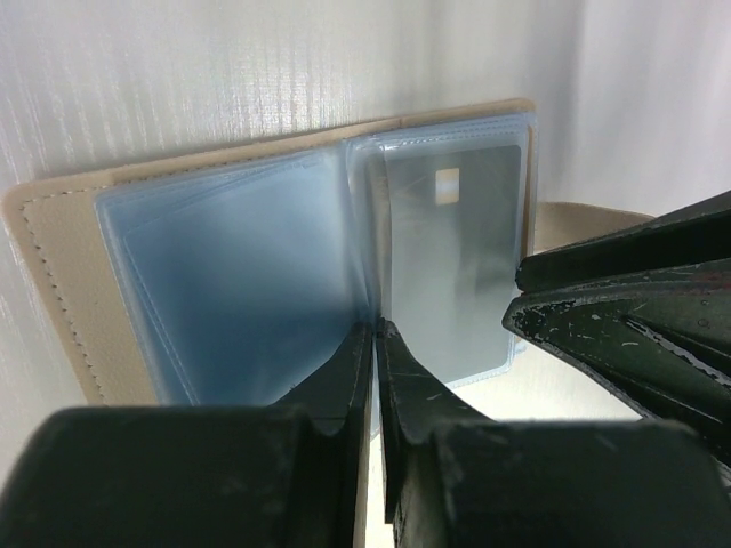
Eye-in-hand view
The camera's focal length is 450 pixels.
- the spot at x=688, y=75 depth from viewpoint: 21 centimeters
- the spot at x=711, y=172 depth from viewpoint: 25 centimeters
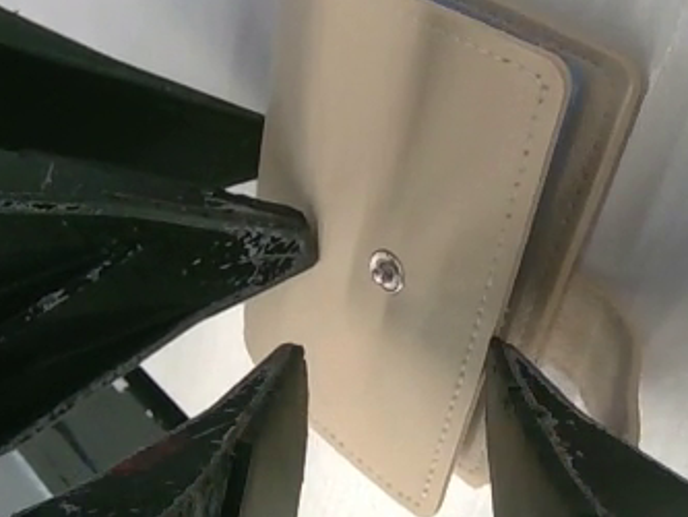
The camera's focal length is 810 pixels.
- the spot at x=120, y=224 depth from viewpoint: 15 centimeters
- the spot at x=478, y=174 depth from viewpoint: 14 centimeters
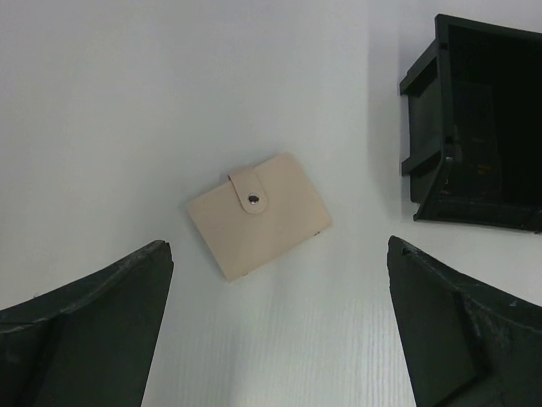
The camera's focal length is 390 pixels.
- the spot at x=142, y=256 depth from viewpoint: 12 centimeters
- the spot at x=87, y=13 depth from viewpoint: 38 centimeters
